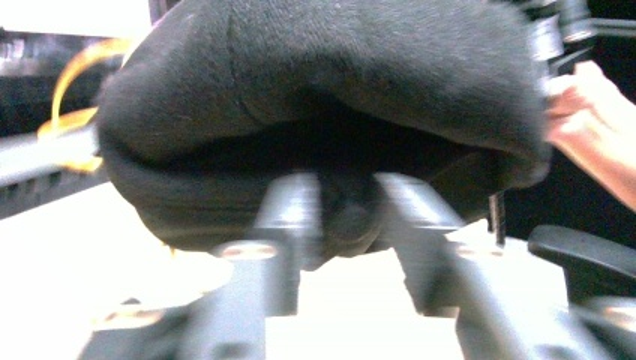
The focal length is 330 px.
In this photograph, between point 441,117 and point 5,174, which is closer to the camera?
point 441,117

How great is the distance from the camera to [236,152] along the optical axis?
0.112 meters

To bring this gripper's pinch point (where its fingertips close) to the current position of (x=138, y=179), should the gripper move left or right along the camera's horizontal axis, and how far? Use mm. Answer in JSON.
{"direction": "left", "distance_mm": 67}

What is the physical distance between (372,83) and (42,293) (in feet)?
1.398

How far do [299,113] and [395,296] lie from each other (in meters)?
0.347

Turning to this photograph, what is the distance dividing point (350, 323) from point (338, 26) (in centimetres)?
32.6

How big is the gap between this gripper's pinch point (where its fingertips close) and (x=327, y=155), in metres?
0.020

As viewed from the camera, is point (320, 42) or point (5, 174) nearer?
point (320, 42)

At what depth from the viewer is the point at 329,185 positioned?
120 millimetres

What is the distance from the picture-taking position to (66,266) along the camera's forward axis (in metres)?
0.378

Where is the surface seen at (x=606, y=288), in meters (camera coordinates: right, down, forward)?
(0.362, 0.136, 0.406)

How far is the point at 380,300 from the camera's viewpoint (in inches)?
14.85

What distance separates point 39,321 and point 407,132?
1.272 feet

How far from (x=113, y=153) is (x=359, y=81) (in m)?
0.079

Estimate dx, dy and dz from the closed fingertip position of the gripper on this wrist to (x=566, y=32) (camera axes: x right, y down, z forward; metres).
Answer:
(0.128, -0.090, 0.065)

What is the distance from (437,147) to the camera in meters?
0.123

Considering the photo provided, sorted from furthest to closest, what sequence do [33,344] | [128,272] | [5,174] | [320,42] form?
1. [5,174]
2. [128,272]
3. [33,344]
4. [320,42]

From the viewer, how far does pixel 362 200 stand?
120mm

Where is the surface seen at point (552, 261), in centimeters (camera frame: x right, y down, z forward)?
(31.5, 10.9, 43.3)

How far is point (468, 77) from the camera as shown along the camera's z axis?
0.277 feet

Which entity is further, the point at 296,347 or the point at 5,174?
the point at 5,174

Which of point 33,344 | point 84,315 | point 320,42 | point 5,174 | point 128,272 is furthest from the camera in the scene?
point 5,174

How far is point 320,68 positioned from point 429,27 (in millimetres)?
31

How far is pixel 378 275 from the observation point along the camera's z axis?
416 millimetres

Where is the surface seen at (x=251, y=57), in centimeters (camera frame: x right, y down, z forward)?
(-1.7, -3.1, 8.2)

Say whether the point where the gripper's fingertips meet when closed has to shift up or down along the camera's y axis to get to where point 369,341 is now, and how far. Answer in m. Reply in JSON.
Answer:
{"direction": "down", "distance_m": 0.154}

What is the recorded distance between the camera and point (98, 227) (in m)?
0.452
